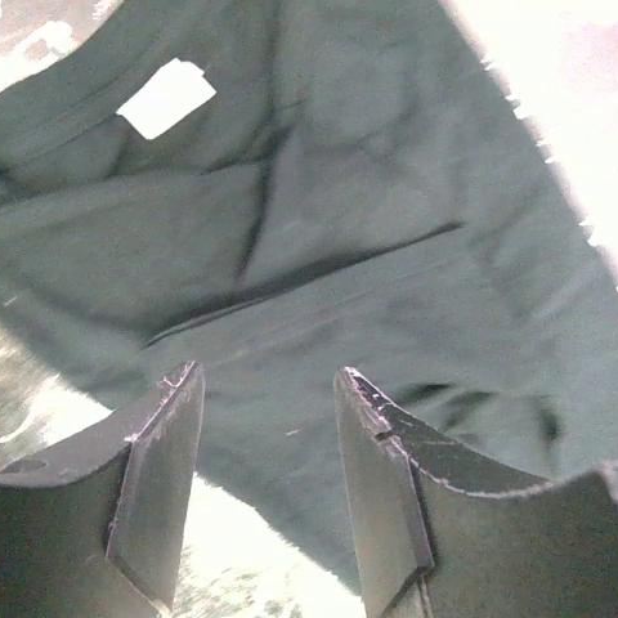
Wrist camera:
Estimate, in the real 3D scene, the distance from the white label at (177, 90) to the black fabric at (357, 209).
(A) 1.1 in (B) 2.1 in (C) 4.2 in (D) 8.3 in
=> (C) 4.2 in
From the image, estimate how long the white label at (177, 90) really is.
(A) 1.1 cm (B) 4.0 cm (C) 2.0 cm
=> (B) 4.0 cm
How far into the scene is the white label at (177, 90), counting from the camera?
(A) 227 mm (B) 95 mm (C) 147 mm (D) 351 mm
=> (A) 227 mm
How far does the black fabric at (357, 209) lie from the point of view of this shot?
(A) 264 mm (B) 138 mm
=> (A) 264 mm
